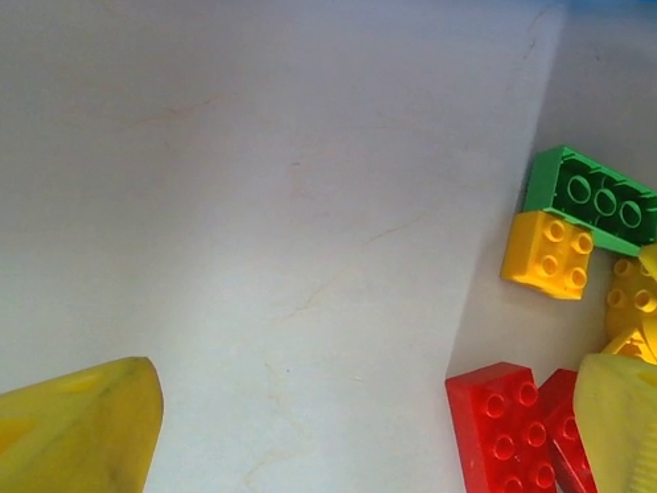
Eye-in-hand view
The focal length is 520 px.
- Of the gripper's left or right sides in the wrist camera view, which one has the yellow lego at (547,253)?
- Right
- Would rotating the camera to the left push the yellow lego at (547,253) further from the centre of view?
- Yes
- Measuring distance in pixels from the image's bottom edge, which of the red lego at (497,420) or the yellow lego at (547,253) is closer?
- The red lego
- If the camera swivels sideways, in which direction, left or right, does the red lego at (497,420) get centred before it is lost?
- Right
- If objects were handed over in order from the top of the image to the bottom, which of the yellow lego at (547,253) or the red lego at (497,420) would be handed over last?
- The red lego
